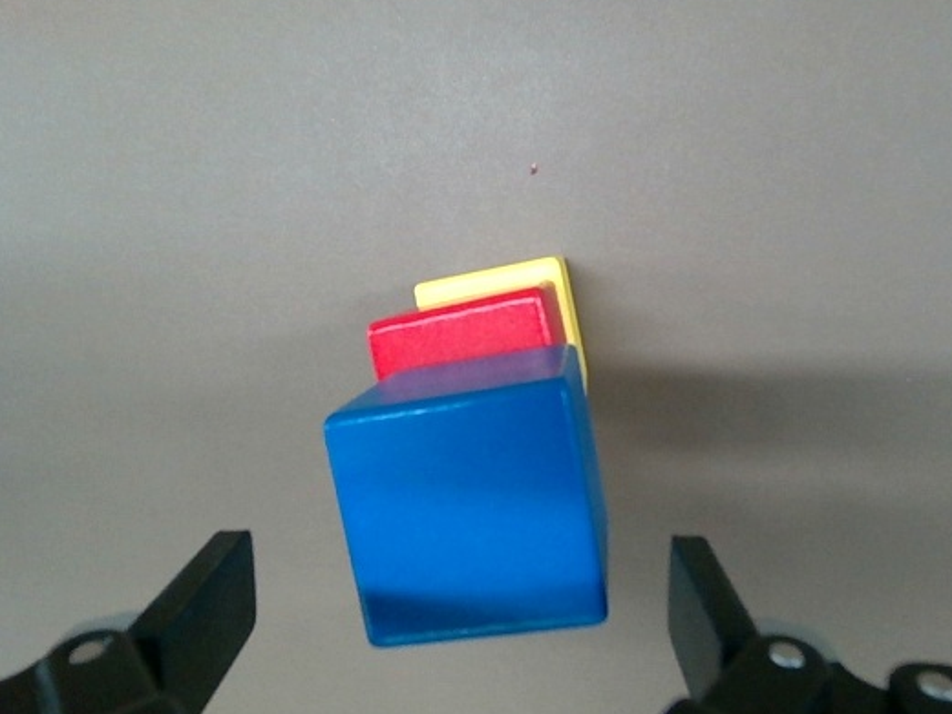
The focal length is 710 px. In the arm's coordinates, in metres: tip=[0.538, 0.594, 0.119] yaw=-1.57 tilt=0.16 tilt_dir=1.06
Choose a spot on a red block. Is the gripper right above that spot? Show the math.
Red block: pixel (518, 320)
Where the gripper would land: (469, 554)
Offset right in the image ≈ 0.009 m
Offset up in the image ≈ 0.053 m
Image right, in the arm's axes = (cos(yaw), sin(yaw)) = (cos(-1.57), sin(-1.57)) = (0.001, -1.000)
Image up, in the arm's axes = (-sin(yaw), cos(yaw)) = (1.000, 0.001)
Move = offset right × image right + offset up × image up = 0.009 × (0.001, -1.000) + 0.053 × (1.000, 0.001) = (0.053, -0.009) m
Target = tip + move = (0.538, 0.594) + (0.053, -0.009) = (0.591, 0.585) m
Distance to move = √(0.053² + (-0.009)²) = 0.054 m
Lined up (within 0.02 m)? 0.054 ≥ 0.02, so no
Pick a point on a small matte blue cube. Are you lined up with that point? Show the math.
Small matte blue cube: pixel (465, 459)
Where the gripper would land: (469, 554)
Offset right in the image ≈ 0.005 m
Offset up in the image ≈ 0.029 m
Image right, in the arm's axes = (cos(yaw), sin(yaw)) = (cos(-1.57), sin(-1.57)) = (0.001, -1.000)
Image up, in the arm's axes = (-sin(yaw), cos(yaw)) = (1.000, 0.001)
Move = offset right × image right + offset up × image up = 0.005 × (0.001, -1.000) + 0.029 × (1.000, 0.001) = (0.029, -0.005) m
Target = tip + move = (0.538, 0.594) + (0.029, -0.005) = (0.567, 0.589) m
Distance to move = √(0.029² + (-0.005)²) = 0.029 m
Lined up (within 0.02 m)? 0.029 ≥ 0.02, so no
